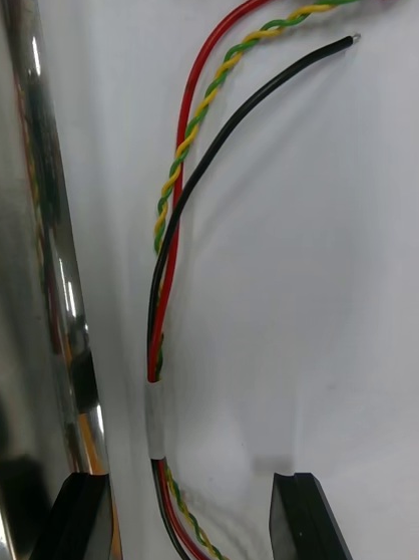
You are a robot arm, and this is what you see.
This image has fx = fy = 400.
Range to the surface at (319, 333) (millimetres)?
Approximately 100 millimetres.

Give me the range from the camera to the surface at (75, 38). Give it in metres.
Approximately 0.084 metres.

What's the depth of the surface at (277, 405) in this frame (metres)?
Approximately 0.106 metres.

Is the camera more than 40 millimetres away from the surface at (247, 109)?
Yep.

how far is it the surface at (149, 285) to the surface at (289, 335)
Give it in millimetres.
Approximately 37 millimetres.

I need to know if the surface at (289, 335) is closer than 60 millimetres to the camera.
Nope.

